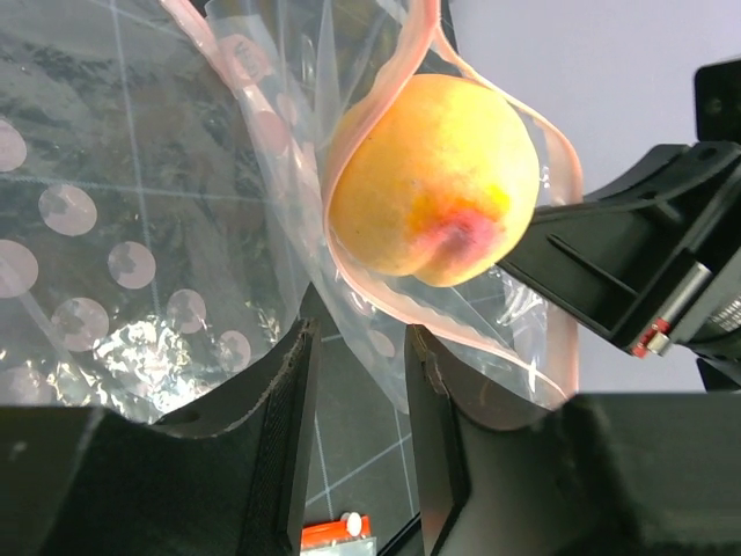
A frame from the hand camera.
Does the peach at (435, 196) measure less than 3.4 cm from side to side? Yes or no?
No
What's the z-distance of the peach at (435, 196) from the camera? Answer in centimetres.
13.8 cm
